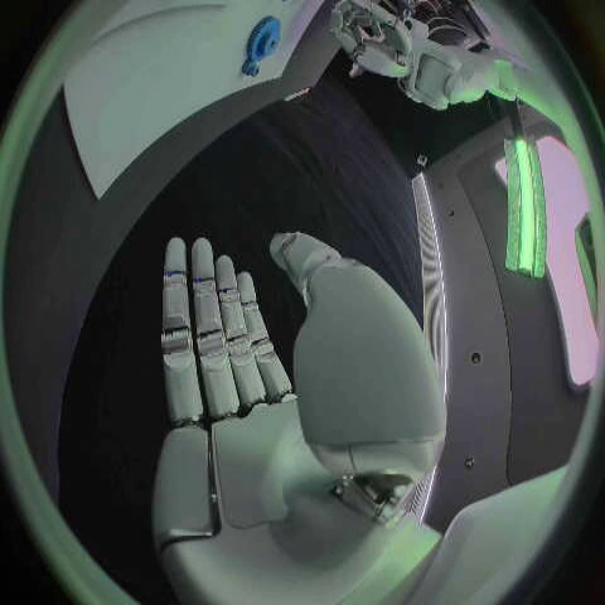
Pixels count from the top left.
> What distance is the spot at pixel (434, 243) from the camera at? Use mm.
1595
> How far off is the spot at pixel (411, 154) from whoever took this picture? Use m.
1.877
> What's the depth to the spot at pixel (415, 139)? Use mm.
1670
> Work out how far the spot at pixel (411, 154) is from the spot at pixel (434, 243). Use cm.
128.0
